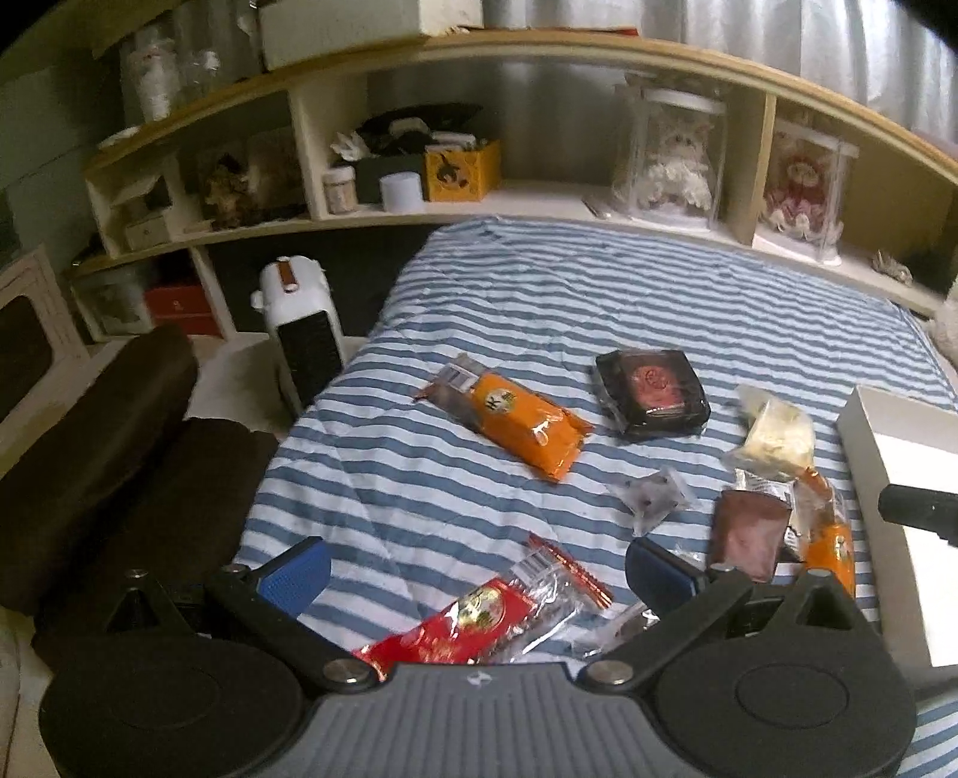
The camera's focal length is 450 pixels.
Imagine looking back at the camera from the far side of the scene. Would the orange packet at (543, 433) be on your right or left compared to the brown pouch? right
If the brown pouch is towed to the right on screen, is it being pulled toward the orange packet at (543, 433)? no
